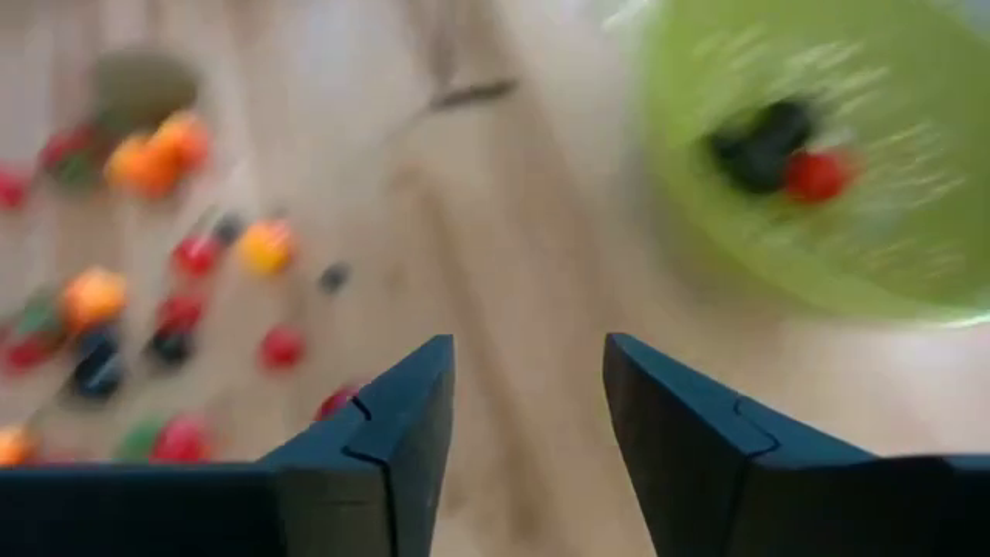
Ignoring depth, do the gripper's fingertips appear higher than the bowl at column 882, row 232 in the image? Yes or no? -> no
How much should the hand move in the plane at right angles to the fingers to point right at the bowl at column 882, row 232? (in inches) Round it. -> right 6 inches / up 0 inches
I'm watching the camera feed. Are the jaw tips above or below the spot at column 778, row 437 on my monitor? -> above
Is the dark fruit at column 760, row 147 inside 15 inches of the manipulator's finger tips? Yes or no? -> yes
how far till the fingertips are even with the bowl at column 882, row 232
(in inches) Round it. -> 4 inches
